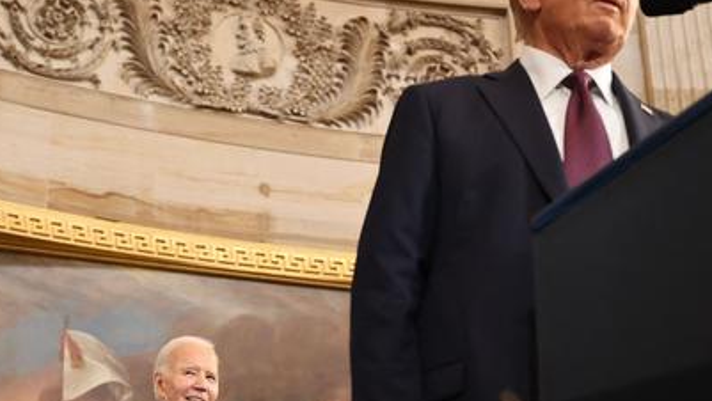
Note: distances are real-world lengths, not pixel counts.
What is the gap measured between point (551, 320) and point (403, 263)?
1.67ft

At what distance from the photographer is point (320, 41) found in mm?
8539

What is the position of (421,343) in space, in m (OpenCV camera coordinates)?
(0.12, 0.27, 2.73)

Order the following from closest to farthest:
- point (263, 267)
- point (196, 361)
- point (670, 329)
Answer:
point (670, 329) → point (196, 361) → point (263, 267)

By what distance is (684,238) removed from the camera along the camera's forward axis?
2069mm

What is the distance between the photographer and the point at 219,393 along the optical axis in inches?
288

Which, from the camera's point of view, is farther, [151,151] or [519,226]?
[151,151]

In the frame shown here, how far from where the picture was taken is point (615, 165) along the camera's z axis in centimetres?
218

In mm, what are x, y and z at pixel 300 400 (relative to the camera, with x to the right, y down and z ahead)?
(-283, 1030, 7503)

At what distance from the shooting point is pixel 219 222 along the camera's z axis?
308 inches

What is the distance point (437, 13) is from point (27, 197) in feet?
9.54

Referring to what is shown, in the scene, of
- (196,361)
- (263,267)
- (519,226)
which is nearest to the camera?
(519,226)

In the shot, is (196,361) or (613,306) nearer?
(613,306)

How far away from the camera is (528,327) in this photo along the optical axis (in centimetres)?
259

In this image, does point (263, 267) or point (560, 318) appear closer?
point (560, 318)

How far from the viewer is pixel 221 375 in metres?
7.39

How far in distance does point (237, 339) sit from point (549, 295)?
17.5ft

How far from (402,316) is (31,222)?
4.72 meters

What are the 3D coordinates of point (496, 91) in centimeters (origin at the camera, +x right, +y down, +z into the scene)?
(29, -22, 298)

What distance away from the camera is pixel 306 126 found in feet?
27.2

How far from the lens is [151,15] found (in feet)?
26.7

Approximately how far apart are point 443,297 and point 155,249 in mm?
4850

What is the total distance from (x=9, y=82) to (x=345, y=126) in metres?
1.94
